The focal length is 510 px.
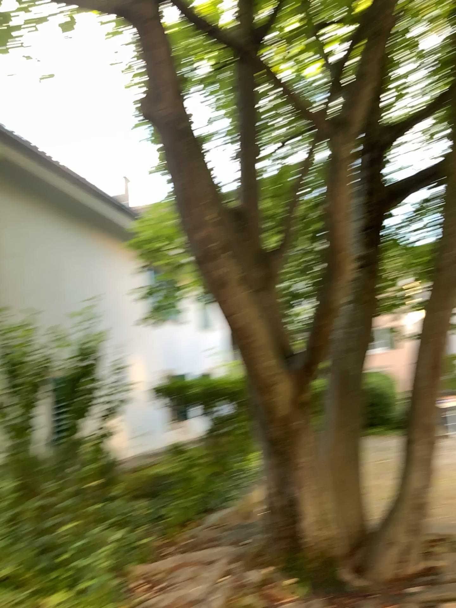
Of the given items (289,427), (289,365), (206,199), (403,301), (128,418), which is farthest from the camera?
(128,418)

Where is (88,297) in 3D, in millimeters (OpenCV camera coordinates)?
(-1249, -5, 4559)

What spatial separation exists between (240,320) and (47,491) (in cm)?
180

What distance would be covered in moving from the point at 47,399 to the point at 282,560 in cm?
220

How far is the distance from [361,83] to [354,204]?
55cm

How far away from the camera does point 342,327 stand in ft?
9.43

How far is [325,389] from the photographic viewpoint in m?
3.16

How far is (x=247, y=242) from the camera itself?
269 centimetres

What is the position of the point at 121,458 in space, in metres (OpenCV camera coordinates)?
(-0.91, 1.38, 4.37)

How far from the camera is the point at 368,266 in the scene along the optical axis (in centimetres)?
265

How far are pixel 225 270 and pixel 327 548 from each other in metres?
2.05

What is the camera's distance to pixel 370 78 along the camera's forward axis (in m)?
2.29

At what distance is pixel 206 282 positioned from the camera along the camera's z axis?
269cm

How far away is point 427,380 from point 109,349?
2.72 metres

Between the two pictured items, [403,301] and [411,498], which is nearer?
[411,498]

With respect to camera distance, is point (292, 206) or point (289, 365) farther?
point (292, 206)

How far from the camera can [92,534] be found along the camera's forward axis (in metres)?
3.40

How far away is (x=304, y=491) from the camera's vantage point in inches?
137

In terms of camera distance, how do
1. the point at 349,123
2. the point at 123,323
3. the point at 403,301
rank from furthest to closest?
1. the point at 123,323
2. the point at 403,301
3. the point at 349,123

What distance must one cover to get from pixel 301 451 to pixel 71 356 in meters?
2.13

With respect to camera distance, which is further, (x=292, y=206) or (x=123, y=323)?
(x=123, y=323)

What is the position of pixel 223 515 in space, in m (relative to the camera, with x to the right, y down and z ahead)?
(-0.03, 2.02, 4.71)

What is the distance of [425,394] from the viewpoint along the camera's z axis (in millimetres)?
3383
